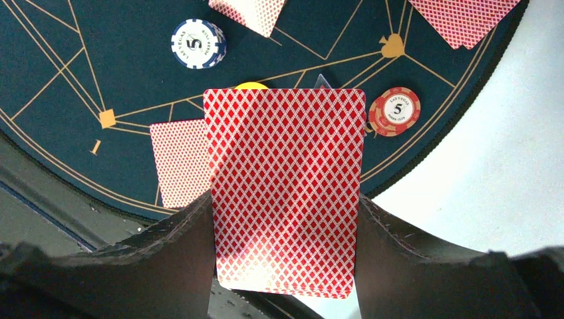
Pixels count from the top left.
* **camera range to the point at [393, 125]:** 26.6 cm
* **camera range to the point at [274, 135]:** 11.5 cm
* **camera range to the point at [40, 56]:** 28.0 cm
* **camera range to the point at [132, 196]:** 30.0 cm
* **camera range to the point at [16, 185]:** 30.5 cm
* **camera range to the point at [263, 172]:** 11.9 cm
